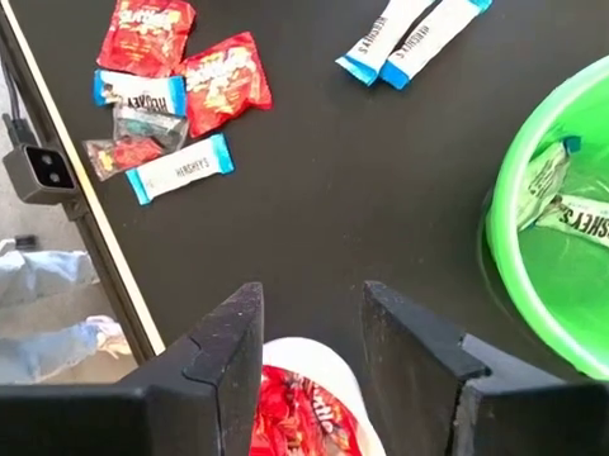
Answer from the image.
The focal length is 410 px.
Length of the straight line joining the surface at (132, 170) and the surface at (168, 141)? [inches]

1.6

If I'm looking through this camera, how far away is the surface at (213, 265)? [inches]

14.3

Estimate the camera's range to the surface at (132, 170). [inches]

14.2

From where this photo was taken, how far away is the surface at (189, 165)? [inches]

14.0

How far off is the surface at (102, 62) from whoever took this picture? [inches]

14.5

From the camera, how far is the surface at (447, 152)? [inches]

13.1

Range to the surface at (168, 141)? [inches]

14.2

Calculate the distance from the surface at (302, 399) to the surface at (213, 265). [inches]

5.3

